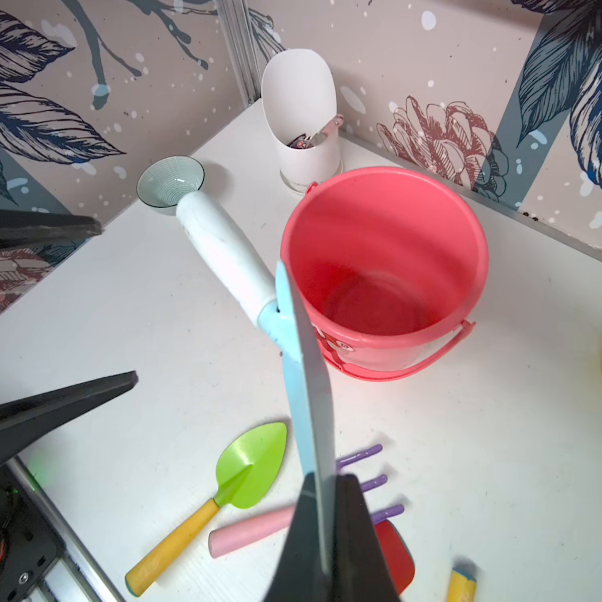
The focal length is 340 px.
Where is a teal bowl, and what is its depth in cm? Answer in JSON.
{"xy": [174, 176], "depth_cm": 60.9}
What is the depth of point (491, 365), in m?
0.47
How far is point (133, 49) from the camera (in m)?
0.58
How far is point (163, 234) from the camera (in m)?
0.60
